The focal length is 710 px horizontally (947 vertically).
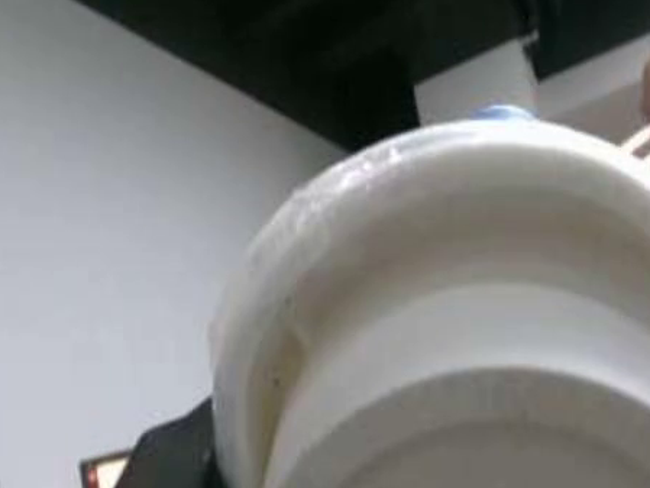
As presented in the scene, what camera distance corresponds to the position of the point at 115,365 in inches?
136.59

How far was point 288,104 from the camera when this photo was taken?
18.198 ft

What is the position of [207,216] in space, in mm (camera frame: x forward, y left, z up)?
(4437, 703, 112)

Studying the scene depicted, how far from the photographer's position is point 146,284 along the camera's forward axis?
3.819m

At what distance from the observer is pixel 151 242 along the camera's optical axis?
3938 mm

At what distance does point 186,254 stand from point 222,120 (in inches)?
38.14

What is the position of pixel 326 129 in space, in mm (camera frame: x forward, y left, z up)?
(6008, -30, 700)

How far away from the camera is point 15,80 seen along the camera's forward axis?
3422 millimetres

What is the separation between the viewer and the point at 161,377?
3.730 metres

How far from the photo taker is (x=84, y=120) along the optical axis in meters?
3.751

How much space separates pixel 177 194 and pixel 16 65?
1042 millimetres

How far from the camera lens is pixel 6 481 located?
2.822 meters

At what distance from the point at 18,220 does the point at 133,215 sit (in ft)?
2.405

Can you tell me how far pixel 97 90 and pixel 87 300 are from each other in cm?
92.1

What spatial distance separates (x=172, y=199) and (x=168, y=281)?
402 millimetres

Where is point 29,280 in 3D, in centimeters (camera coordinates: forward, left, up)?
(319.1, 126.9, -12.9)

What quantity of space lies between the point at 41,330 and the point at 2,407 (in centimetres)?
34.0

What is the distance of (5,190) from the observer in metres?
3.202
